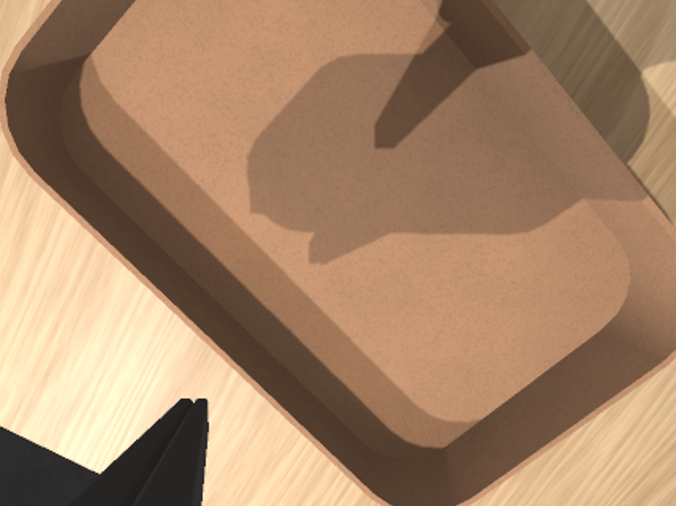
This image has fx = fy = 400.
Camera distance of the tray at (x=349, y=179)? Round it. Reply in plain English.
About 7 in.

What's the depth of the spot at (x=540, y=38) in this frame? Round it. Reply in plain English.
That's 7 in.

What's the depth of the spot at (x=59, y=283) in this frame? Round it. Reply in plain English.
About 7 in.

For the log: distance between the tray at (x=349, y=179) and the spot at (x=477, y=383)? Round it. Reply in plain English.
Roughly 5 in in a straight line.

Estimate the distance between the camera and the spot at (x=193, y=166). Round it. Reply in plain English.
I'd say 7 in.

